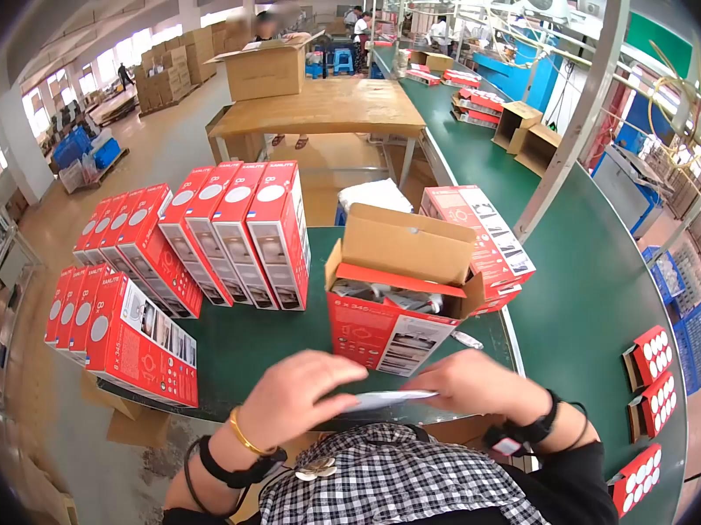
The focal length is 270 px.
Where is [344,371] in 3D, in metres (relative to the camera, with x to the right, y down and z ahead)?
(-0.007, 0.108, 0.252)

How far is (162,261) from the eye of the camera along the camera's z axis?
48.2 cm

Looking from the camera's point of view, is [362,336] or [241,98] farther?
[241,98]

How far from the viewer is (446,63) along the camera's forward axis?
2.111 metres

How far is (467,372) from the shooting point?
0.251 meters

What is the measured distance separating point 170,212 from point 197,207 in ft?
0.212

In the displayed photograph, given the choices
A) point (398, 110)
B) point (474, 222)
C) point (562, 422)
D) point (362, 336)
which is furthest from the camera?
point (398, 110)

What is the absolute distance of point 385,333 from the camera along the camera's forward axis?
1.346ft

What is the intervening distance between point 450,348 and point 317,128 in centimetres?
127.5

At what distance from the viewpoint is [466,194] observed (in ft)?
2.253

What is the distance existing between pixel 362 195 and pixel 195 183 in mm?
862

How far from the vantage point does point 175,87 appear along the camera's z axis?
361.9 cm

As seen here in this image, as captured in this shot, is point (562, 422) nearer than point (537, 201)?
Yes

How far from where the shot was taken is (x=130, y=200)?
457mm

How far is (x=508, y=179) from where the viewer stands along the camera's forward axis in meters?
1.292

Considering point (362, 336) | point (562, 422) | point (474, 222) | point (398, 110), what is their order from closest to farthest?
point (562, 422)
point (362, 336)
point (474, 222)
point (398, 110)

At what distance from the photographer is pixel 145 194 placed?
1.527 feet

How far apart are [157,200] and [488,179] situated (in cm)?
155.6

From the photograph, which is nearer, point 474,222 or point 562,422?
point 562,422

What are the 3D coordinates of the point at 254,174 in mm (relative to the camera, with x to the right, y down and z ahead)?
(-193, -175, 493)

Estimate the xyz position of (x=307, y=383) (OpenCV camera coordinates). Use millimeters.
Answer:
(-41, 113, 231)

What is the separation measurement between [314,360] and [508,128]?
1.573m

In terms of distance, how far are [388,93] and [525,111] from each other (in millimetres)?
953
